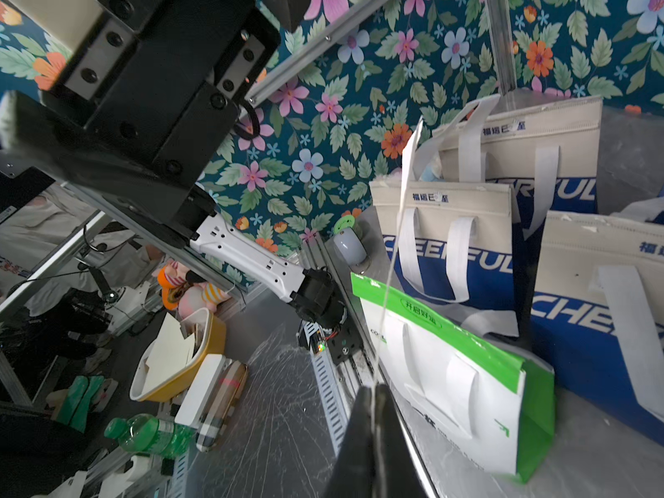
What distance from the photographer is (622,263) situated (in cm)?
20.6

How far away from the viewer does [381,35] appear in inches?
24.88

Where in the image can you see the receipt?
(409, 168)

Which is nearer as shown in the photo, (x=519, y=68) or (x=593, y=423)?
(x=593, y=423)

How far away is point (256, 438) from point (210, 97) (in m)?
0.623

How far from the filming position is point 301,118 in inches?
27.13

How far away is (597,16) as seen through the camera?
0.487 metres

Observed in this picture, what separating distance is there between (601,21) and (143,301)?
5.461 ft

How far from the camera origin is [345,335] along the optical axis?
0.598 meters

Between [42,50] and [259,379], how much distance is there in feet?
2.300

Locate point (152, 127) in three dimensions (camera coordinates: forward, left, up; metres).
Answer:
(0.159, 0.093, 0.060)

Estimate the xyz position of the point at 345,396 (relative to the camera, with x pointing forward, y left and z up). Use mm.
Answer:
(527, -29, -257)

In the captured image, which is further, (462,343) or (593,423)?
(593,423)

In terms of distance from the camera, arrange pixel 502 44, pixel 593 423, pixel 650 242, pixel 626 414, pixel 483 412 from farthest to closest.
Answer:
pixel 502 44 > pixel 593 423 > pixel 626 414 > pixel 483 412 > pixel 650 242

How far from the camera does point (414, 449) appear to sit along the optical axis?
417 millimetres

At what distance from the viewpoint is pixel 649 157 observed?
0.440 meters

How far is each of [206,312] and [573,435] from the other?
0.853m

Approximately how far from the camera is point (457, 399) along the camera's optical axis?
0.253 metres
